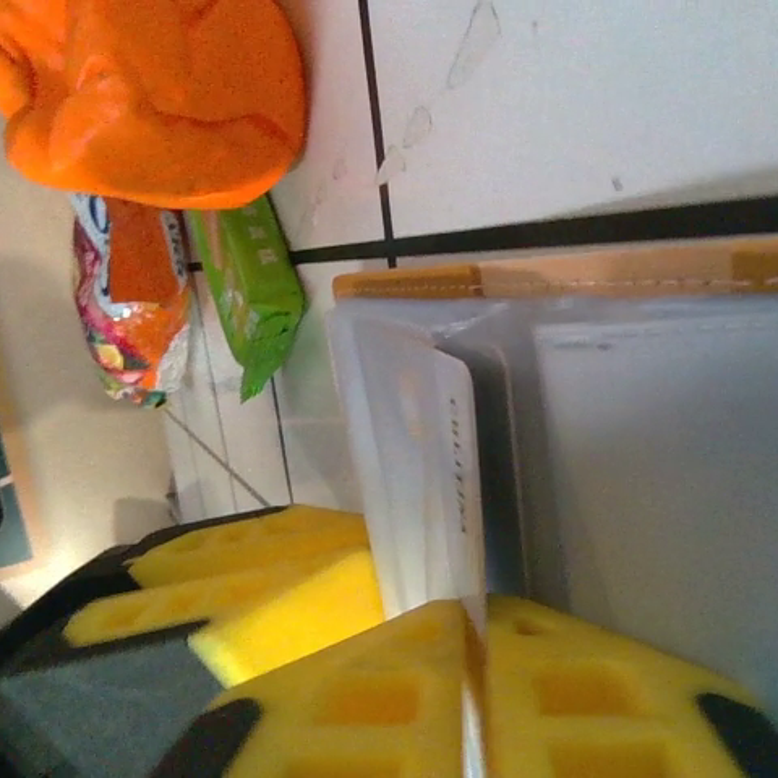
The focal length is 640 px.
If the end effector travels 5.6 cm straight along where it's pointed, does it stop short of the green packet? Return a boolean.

True

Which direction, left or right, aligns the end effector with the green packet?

Left

